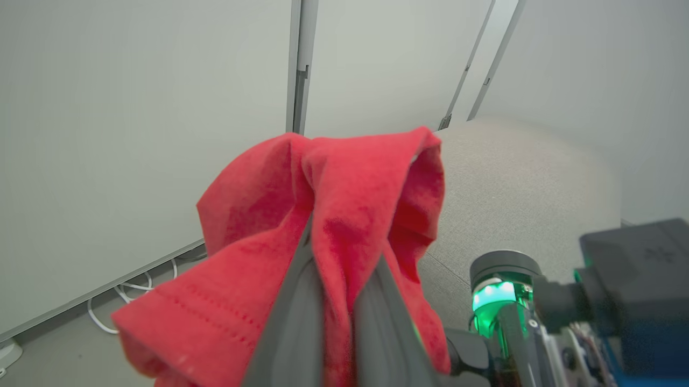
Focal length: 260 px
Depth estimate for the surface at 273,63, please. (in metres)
0.599 m

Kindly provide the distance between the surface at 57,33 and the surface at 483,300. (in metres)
0.575 m

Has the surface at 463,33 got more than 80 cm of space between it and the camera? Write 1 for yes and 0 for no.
1

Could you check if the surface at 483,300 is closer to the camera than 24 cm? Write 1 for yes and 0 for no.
1

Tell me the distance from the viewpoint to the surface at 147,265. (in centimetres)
61.8 cm

